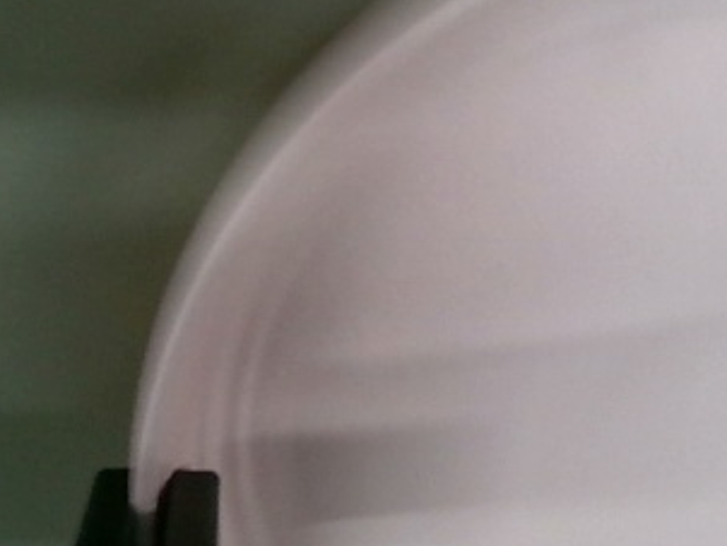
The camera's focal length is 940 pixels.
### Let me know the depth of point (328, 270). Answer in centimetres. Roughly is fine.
15cm

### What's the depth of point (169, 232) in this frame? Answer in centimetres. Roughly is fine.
14cm

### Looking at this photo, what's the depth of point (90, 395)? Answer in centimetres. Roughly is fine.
15cm

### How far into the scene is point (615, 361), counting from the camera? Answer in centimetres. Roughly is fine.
17cm

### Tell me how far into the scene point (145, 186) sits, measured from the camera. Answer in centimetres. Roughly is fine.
14cm

